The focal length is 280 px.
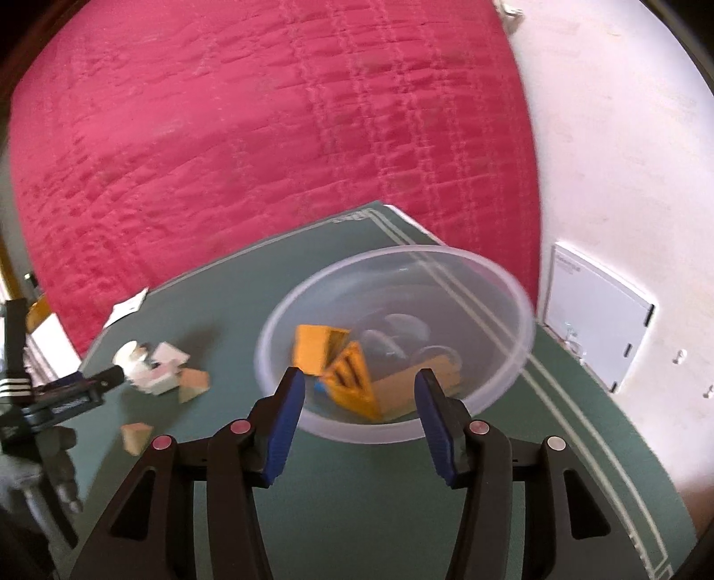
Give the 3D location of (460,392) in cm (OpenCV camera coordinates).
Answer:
(7.2, 6.3, 17.6)

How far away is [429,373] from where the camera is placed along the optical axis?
0.343ft

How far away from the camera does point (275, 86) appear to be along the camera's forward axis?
0.437m

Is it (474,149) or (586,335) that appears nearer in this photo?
(474,149)

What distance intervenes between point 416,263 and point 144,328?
489 mm

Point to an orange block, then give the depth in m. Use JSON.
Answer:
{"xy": [315, 350], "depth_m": 0.225}

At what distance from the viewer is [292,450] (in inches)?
6.79

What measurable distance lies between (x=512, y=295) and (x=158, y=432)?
35.4cm

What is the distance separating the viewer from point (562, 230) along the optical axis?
644 mm

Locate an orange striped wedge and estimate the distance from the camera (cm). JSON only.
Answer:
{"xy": [353, 379], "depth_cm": 17.6}

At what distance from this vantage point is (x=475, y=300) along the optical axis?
0.253m

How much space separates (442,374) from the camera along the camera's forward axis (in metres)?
0.177

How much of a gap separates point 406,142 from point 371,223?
0.793 feet

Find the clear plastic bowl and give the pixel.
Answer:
[491, 271]

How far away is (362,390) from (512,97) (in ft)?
2.647

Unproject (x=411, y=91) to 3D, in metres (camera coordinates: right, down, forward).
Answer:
(0.121, -0.479, 0.482)

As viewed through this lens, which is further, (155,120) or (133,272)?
(133,272)

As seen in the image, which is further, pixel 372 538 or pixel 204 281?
pixel 204 281

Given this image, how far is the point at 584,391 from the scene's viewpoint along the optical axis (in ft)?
0.456

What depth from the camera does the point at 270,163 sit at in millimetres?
525

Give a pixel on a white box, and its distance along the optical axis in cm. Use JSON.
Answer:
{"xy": [593, 321], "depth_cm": 59.6}
